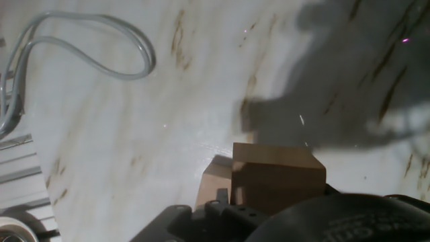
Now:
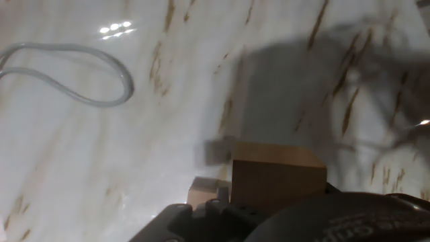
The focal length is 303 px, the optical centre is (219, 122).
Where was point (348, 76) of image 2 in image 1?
[395, 53]
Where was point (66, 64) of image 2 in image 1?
[91, 34]
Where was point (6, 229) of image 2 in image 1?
[47, 188]
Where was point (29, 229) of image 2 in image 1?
[66, 189]
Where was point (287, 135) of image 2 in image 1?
[315, 117]
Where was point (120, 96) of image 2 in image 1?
[142, 69]
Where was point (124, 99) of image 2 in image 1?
[146, 72]
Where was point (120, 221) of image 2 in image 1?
[143, 189]
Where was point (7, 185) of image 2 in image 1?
[45, 149]
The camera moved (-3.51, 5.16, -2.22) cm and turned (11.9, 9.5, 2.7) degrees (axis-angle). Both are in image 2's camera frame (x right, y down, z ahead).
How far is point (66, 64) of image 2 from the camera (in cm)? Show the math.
In image 1: (91, 34)
Lens distortion: small
Corrected for the turn = (91, 34) rotated by (-11.9, -9.5, -2.7) degrees = (30, 102)
Disparity in y = 102 - 64 = 38 px
Pixels from centre = 102 - 122 = -20 px
Depth = (focal length * move down - pixels from centre * move ahead) / disparity = (303 * 5.16 - (-20) * (-2.22)) / 38 = (1563.48 - 44.4) / 38 = 1519.08 / 38 = 40.0 cm
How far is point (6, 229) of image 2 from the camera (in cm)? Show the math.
In image 1: (47, 188)
Lens distortion: small
Corrected for the turn = (47, 188) rotated by (-11.9, -9.5, -2.7) degrees = (-40, 283)
Disparity in y = 283 - 229 = 54 px
Pixels from centre = 283 - 122 = 161 px
Depth = (focal length * move down - pixels from centre * move ahead) / disparity = (303 * 5.16 - 161 * (-2.22)) / 54 = (1563.48 - (-357.42)) / 54 = 1920.9 / 54 = 35.6 cm
